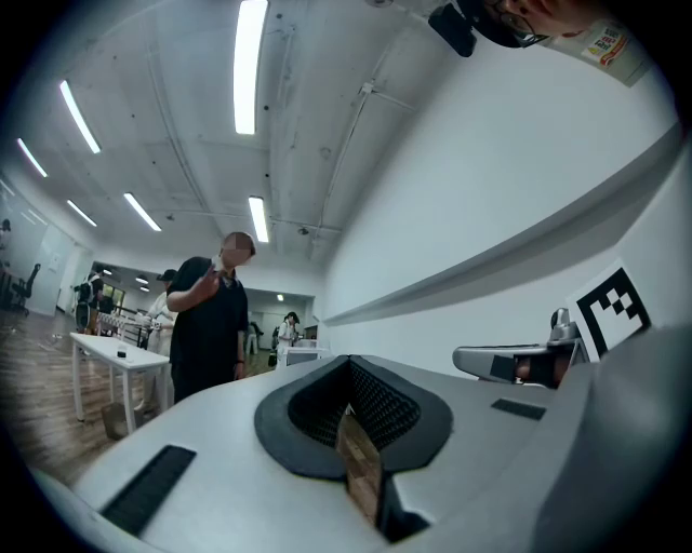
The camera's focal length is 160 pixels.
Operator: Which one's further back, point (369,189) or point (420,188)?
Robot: Point (369,189).
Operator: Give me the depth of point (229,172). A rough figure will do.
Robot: 2.0 meters.
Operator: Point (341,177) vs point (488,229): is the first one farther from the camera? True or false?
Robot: True.
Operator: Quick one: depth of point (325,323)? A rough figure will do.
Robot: 3.9 meters.
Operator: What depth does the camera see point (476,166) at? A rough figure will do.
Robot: 0.6 meters.
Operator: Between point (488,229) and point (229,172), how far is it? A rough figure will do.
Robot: 3.2 meters.
